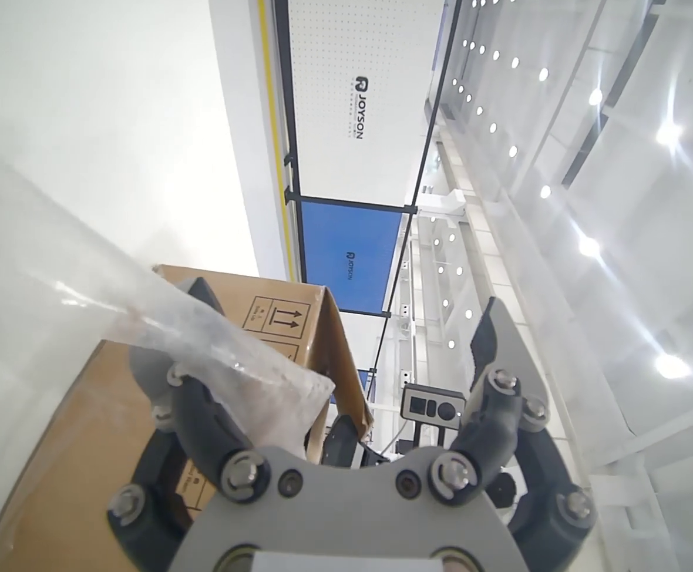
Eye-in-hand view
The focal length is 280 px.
Is the point at <293, 275> further away from the camera than the point at <429, 29>?
yes
Estimate the true distance between the point at <390, 7> and the point at <265, 275>. Answer in m.
1.99
The point at <265, 275> and the point at <265, 59>: which one is nearer to the camera?
point at <265, 59>
what depth is the point at <325, 14> at
Answer in m.
1.61
Which is closer to where the photo was taken from, the point at <339, 428> or the point at <390, 7>?
point at <339, 428>
dist the point at <429, 29> to the point at <265, 59>, in m?
1.03
Using depth, how far is the point at <293, 275> from the point at <325, 14>, in m?
2.21
